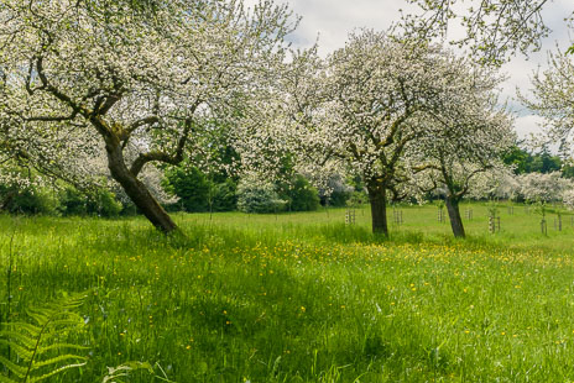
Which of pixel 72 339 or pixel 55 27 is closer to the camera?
pixel 72 339

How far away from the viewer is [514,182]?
176ft

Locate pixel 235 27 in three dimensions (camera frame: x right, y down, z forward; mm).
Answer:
(-1519, -5591, 17154)

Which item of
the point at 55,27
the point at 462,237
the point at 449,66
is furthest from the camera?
the point at 462,237

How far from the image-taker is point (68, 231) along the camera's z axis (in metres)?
13.6

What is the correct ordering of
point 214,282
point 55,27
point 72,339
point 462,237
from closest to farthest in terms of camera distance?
point 72,339 → point 214,282 → point 55,27 → point 462,237

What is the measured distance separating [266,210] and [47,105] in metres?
47.6

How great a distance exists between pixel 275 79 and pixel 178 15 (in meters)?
7.64

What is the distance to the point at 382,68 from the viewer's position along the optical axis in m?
20.0

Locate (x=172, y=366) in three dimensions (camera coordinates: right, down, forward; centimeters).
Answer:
(-79, 129, 396)

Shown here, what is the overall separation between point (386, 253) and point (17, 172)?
20.7m

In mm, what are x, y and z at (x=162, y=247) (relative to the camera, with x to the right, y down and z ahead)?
(-2383, 1129, 10904)

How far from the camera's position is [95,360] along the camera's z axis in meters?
4.04

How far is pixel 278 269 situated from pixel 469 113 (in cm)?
1460

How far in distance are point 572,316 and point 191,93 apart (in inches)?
443

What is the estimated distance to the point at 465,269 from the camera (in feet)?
34.3

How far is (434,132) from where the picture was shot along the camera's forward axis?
66.7 feet

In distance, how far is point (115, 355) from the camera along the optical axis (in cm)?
419

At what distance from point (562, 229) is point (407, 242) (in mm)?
40795

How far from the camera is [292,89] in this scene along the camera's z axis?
76.3 ft

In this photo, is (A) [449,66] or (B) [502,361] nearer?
(B) [502,361]

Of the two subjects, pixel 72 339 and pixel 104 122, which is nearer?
pixel 72 339

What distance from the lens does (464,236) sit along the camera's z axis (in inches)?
1004
